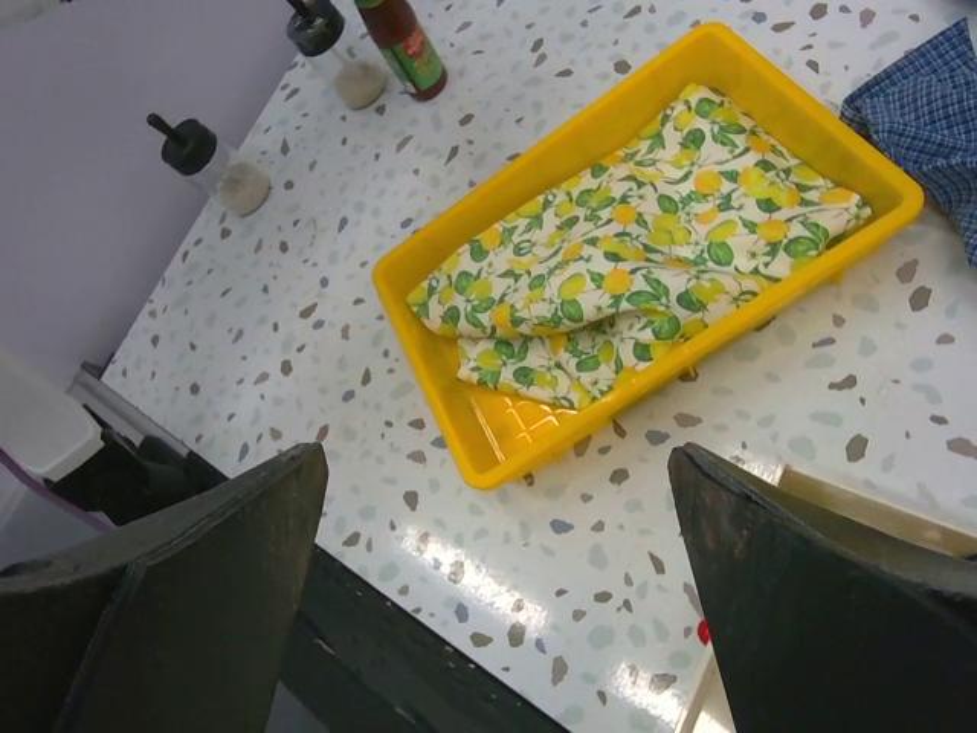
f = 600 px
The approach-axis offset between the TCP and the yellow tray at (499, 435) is 0.210 meters.
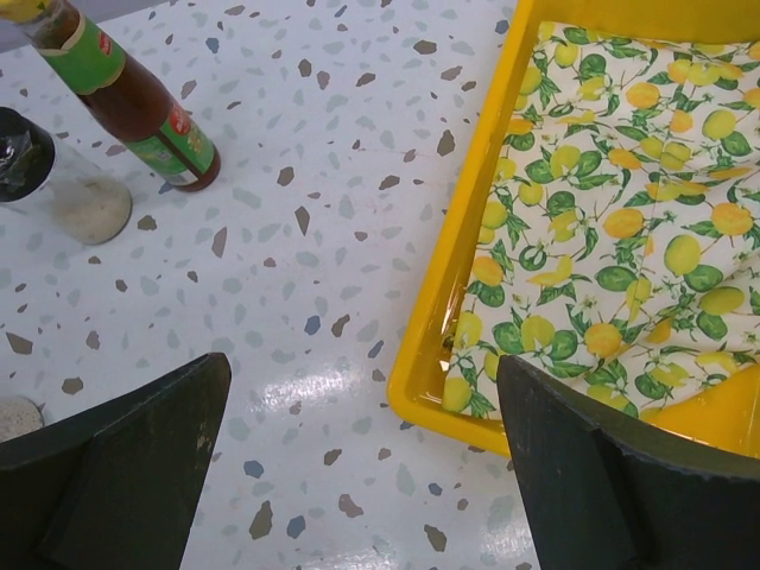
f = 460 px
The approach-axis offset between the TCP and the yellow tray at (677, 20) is 0.317 meters.
